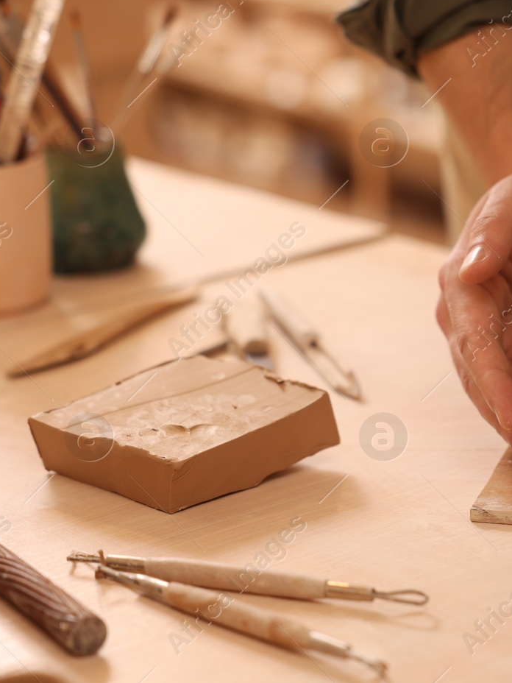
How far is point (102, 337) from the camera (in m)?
1.572
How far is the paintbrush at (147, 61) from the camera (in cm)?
171.0
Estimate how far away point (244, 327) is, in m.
1.561
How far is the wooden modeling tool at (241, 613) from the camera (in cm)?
127.7
